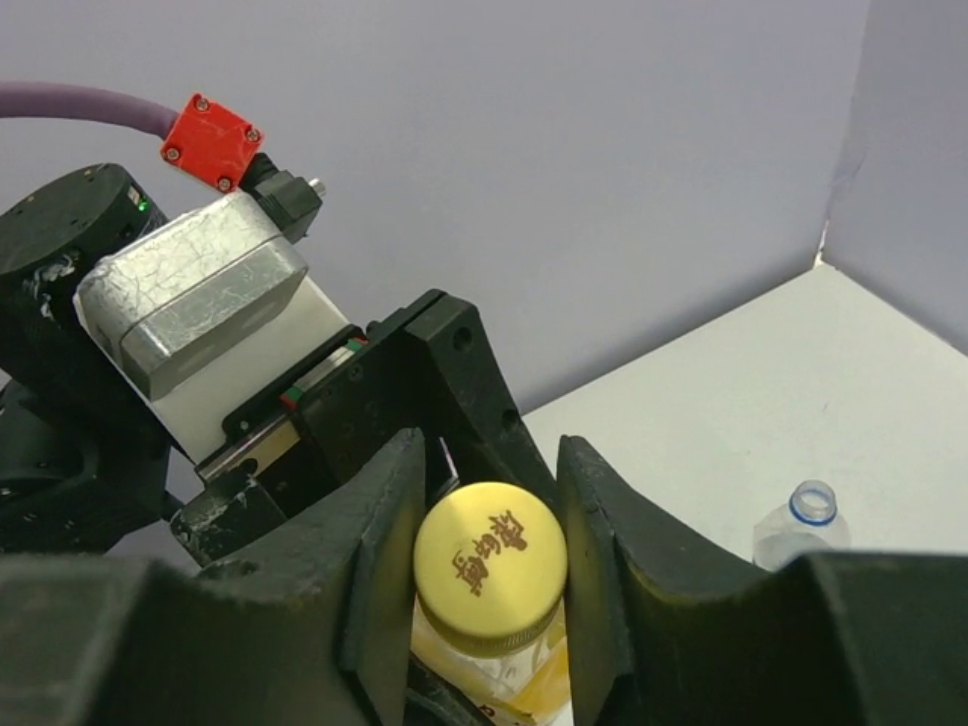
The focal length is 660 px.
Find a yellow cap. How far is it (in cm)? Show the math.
Position in the image: (487, 543)
Opposite edges: (490, 483), (490, 655)
Span in the image = 655 − 483 = 172 px
True span ≈ 3.1 cm
Depth = focal length × true span ÷ span in the image = 660 × 3.1 ÷ 172 = 11.9 cm
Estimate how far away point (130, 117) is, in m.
0.15
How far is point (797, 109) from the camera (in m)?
0.74
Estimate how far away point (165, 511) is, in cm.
26.6
